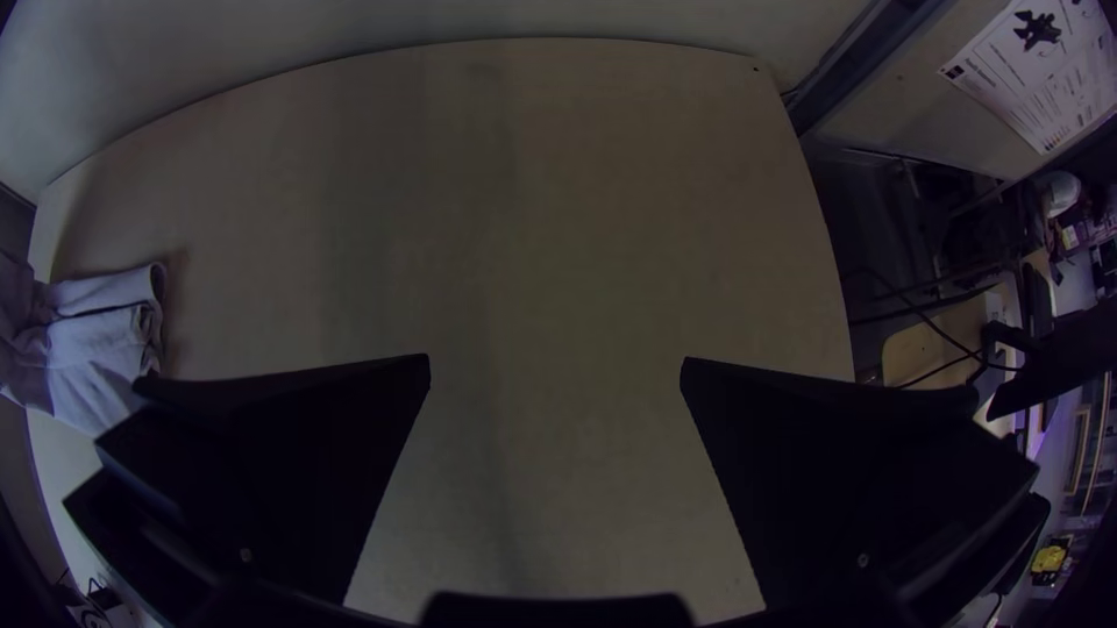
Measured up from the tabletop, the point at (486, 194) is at 0.0 centimetres.
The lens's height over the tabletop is 27.0 centimetres.
